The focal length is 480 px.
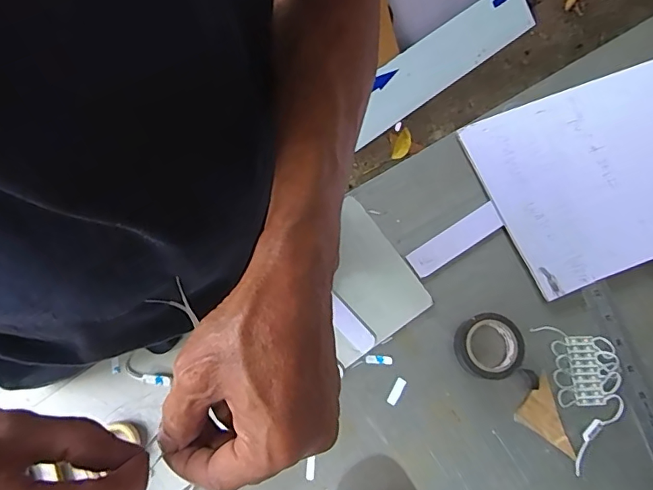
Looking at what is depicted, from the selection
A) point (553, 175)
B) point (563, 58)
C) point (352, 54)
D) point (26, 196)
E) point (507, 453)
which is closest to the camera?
point (26, 196)

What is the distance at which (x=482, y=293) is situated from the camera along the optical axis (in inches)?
18.85

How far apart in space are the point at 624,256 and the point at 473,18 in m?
1.154

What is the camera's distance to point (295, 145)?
0.271 m

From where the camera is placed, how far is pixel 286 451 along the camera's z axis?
0.216 metres

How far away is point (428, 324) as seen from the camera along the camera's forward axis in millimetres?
475

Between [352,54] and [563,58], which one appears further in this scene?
[563,58]

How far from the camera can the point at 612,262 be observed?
0.488 metres

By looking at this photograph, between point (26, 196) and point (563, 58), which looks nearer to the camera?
point (26, 196)

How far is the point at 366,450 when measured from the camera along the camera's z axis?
1.467 ft

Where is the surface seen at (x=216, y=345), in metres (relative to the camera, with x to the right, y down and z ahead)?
(-0.051, 0.047, 0.224)

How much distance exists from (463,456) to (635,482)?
0.157m

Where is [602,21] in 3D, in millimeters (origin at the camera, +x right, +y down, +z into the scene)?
(847, -685, 1501)

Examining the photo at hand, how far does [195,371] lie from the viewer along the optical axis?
22.5 cm

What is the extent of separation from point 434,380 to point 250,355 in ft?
0.950

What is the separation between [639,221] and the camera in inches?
19.47

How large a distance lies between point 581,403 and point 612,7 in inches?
60.11

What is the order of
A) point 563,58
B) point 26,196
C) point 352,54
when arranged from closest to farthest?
1. point 26,196
2. point 352,54
3. point 563,58

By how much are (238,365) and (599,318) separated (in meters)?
0.408

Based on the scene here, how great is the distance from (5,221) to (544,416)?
45.7 cm

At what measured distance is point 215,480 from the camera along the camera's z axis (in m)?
0.237

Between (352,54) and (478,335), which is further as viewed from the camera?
(478,335)

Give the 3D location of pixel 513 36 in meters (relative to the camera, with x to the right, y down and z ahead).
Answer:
(0.556, -0.620, 1.453)
